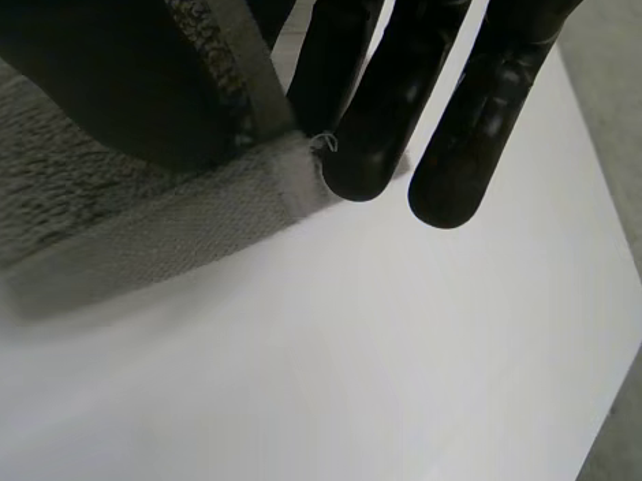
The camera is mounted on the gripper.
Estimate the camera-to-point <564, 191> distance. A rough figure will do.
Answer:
60 centimeters.
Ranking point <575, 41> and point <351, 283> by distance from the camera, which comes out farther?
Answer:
Point <575, 41>.
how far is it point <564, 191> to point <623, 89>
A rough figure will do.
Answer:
16 centimeters.
